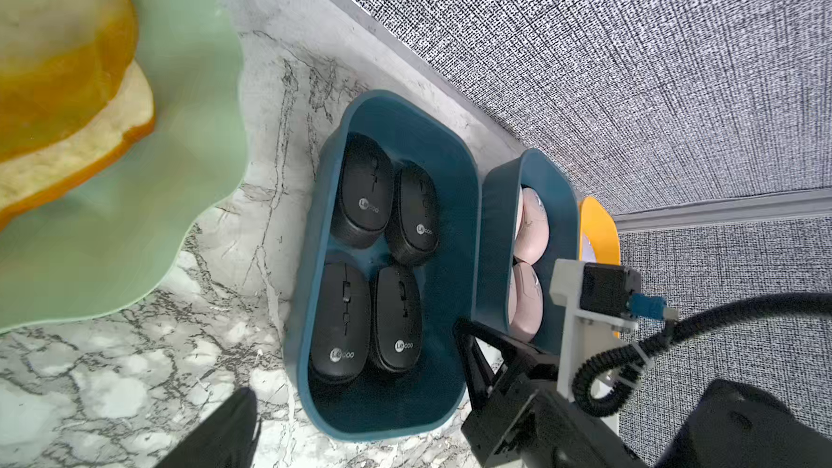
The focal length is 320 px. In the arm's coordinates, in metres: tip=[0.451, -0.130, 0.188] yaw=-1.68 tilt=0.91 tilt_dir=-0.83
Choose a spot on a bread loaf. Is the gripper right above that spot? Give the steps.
Bread loaf: pixel (27, 81)
Going straight down, the gripper lands at: (235, 332)
Error right in the image ≈ -0.101 m
Error up in the image ≈ 0.106 m
Image right, in the arm's axes = (cos(yaw), sin(yaw)) = (cos(-1.68), sin(-1.68)) = (-0.109, -0.994)
Image up, in the arm's axes = (-sin(yaw), cos(yaw)) = (0.994, -0.109)
Move = error right · image right + error up · image up = -0.101 · (-0.109, -0.994) + 0.106 · (0.994, -0.109) = (0.116, 0.089) m
Goal = tip + move = (0.451, -0.130) + (0.116, 0.089) = (0.567, -0.041) m
Distance to move = √(0.116² + 0.089²) = 0.146 m
Lined up (within 0.02 m)? 0.146 ≥ 0.02, so no
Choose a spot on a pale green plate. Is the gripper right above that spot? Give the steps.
Pale green plate: pixel (181, 188)
Going straight down, the gripper lands at: (235, 332)
Error right in the image ≈ -0.044 m
Error up in the image ≈ 0.083 m
Image right, in the arm's axes = (cos(yaw), sin(yaw)) = (cos(-1.68), sin(-1.68)) = (-0.109, -0.994)
Image up, in the arm's axes = (-sin(yaw), cos(yaw)) = (0.994, -0.109)
Move = error right · image right + error up · image up = -0.044 · (-0.109, -0.994) + 0.083 · (0.994, -0.109) = (0.087, 0.035) m
Goal = tip + move = (0.451, -0.130) + (0.087, 0.035) = (0.538, -0.095) m
Distance to move = √(0.087² + 0.035²) = 0.094 m
Lined up (within 0.02 m)? 0.094 ≥ 0.02, so no
